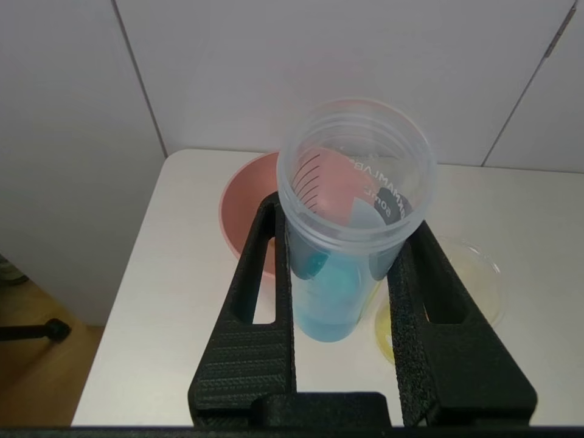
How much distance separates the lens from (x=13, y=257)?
2.605 ft

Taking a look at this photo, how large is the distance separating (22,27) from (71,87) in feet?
0.232

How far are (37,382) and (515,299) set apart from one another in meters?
1.216

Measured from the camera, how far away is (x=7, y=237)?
0.727 m

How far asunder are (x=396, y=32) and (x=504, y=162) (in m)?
0.233

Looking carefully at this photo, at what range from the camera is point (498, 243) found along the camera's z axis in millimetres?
425

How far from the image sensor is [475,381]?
0.066 m

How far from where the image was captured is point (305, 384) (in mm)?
346

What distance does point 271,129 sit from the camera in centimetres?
46.2

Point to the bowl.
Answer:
[247,207]

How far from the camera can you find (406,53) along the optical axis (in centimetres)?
36.8

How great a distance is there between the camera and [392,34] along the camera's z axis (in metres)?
0.353

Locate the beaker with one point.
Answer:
(484, 284)

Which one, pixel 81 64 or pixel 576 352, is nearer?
pixel 576 352

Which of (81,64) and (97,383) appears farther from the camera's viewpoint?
(81,64)

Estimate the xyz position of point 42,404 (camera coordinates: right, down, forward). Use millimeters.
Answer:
(-663, 494, 1057)

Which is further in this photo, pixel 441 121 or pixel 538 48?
pixel 441 121

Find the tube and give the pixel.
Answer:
(351,224)

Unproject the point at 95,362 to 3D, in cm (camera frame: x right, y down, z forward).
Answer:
(-17.8, 13.1, 36.0)

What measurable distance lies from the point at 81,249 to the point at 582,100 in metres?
0.801
